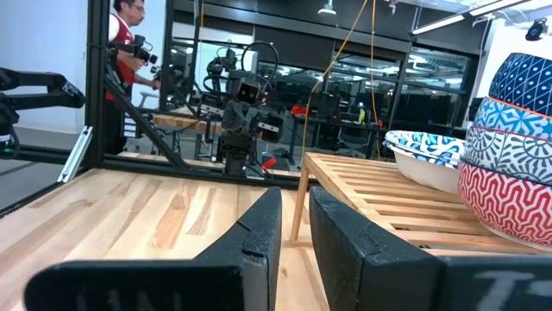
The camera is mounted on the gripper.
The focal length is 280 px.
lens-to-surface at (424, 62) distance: 491 cm
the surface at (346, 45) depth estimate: 490 cm
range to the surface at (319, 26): 483 cm
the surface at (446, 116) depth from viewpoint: 504 cm
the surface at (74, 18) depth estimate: 325 cm
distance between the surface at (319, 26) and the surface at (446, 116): 278 cm
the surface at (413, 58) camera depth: 490 cm
